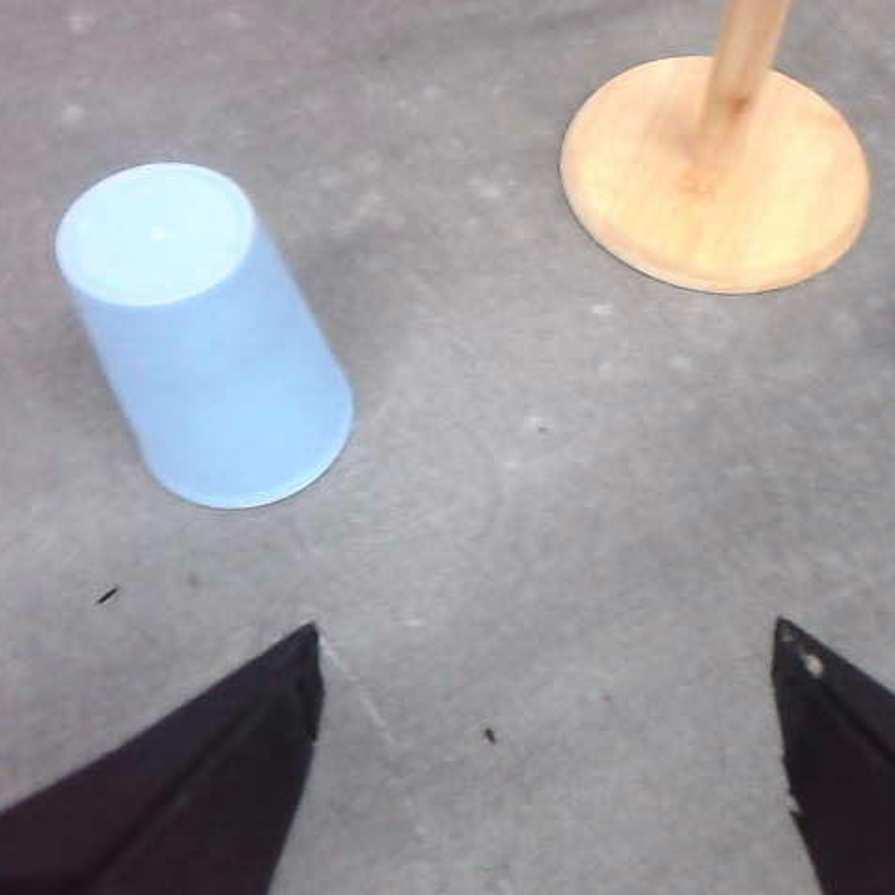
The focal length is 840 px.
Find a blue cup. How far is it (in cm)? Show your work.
Position in the image: (228, 381)
Endpoints: (122, 172), (283, 496)
Size in the image = sqrt((283 - 122)^2 + (496 - 172)^2) = 362 px
True size: about 12.7 cm
Distance = focal length * true size / size in the image = 840 * 12.7 / 362 = 29.5 cm
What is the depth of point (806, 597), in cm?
32.5
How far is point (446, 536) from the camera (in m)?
0.331
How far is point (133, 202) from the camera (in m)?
0.261
